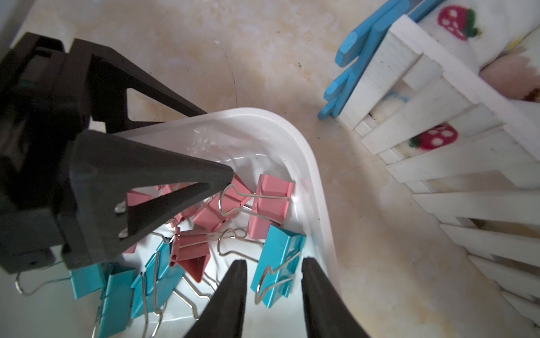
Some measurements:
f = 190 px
Input: The teal clip at pixel (283, 244), left or right of the fingertips, and how much? (Unit: mm) Leave out the unit. Use signs: + is left.
Output: -9
Input: The pink folding binder clip at pixel (190, 255), left or right of the fingertips, and how much? (Unit: mm) Leave out the unit. Positive means left.
Output: +62
Input: How much farther forward along the approach axis is the teal clip at pixel (283, 244) than the fingertips? (Unit: mm) Leave out the unit.
Output: 43
Input: Does the TCP fall short of the pink folding binder clip at pixel (190, 255) after 20 mm along its heading?
Output: Yes.
